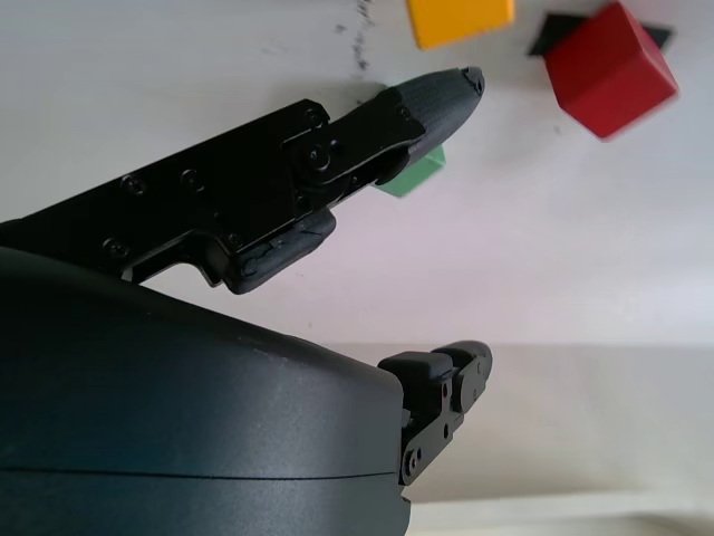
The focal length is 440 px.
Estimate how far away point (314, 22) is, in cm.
25.0
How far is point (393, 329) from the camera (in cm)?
71.0
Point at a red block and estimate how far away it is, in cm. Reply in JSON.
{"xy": [613, 66], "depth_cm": 23.2}
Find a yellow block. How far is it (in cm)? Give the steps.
Position in the image: (456, 17)
Opposite edges: (411, 25), (508, 25)
Span in pixels = 508 - 411 = 97 px
Actual span ≈ 4.8 cm
Depth = focal length × actual span / span in pixels = 440 × 4.8 / 97 = 21.8 cm
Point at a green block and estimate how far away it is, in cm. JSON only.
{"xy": [409, 182], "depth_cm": 30.2}
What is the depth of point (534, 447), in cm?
76.8
